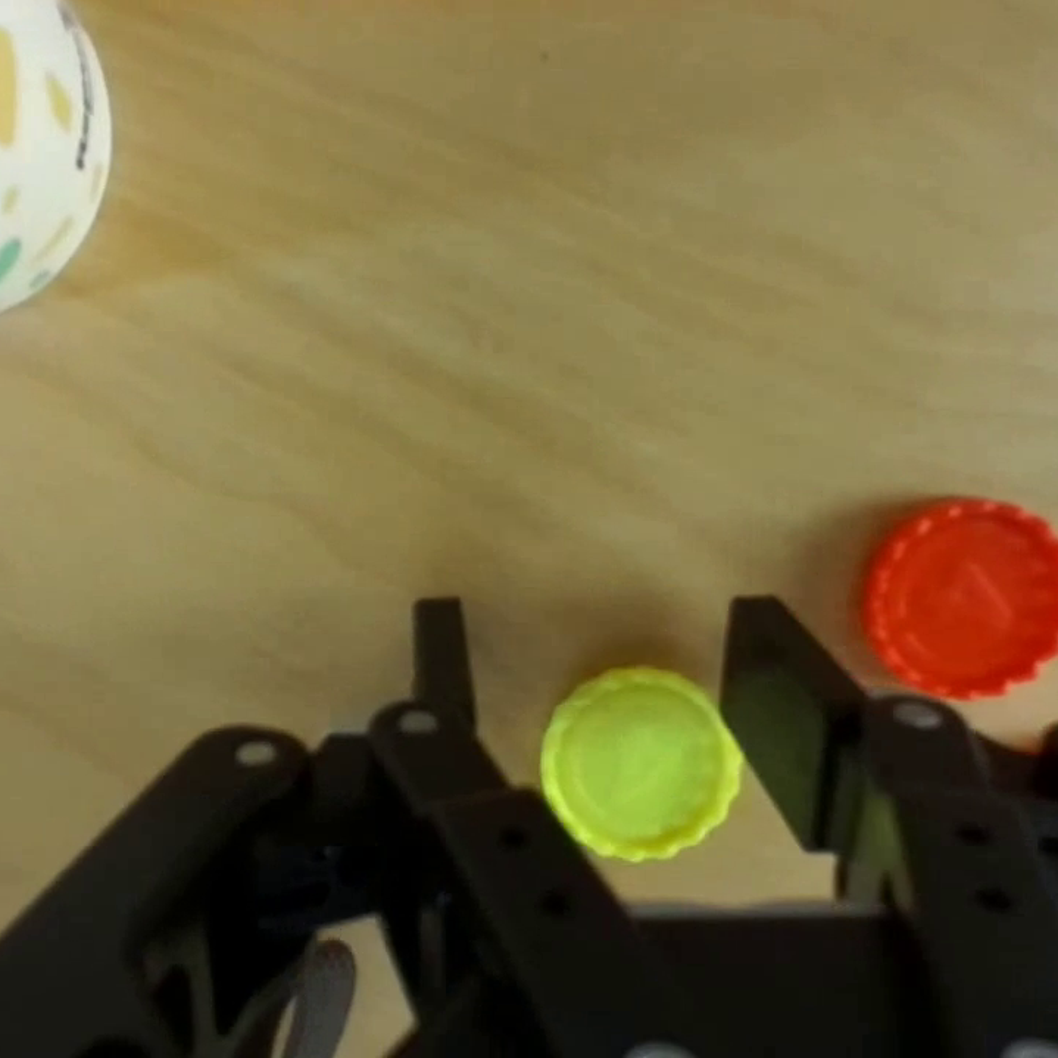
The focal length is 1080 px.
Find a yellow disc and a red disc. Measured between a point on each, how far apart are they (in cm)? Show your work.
Yellow disc: at (643, 761), depth ≈ 17.7 cm
Red disc: at (970, 589), depth ≈ 16.8 cm
Offset across the image ≈ 5.6 cm
Depth offset = 17.7 − 16.8 = 0.9 cm
Total distance = √(offset across the image² + depth offset²) = √(5.6² + 0.9²) = 5.7 cm
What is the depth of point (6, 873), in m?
0.188
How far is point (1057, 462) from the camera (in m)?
0.164
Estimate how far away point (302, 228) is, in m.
0.162
